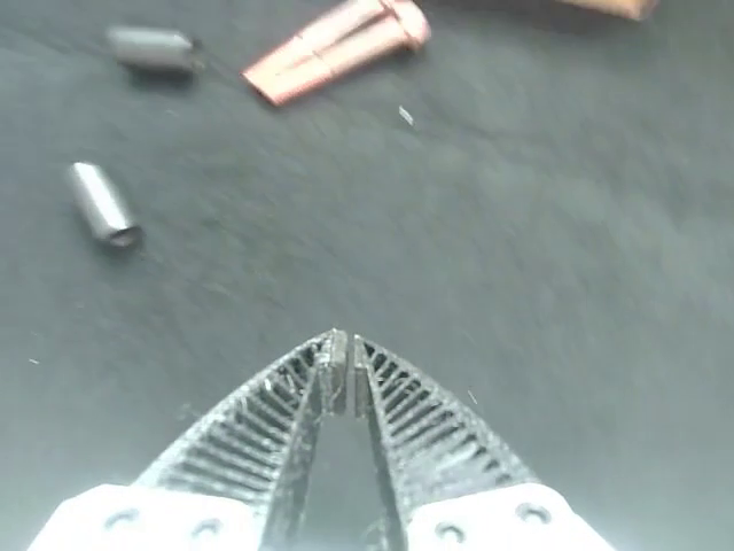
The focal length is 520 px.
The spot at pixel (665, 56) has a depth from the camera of 224 millimeters.
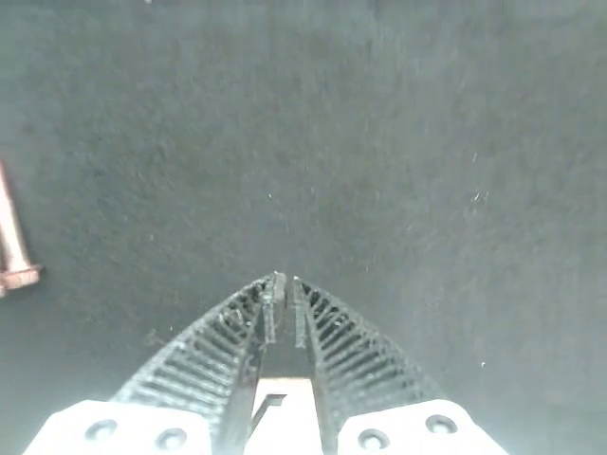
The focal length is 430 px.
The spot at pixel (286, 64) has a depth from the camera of 228 millimeters.
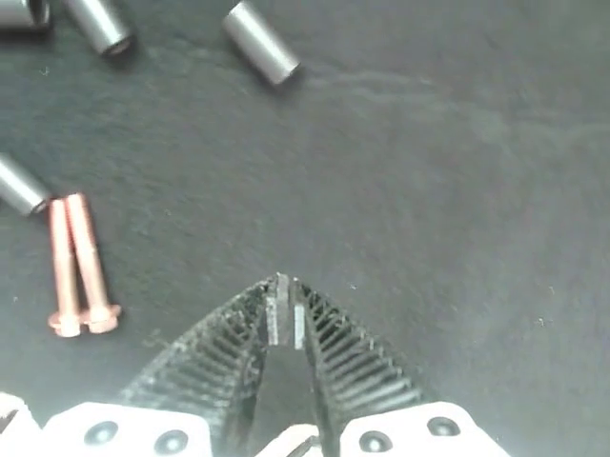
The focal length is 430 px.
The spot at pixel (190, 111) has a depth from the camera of 215 millimeters.
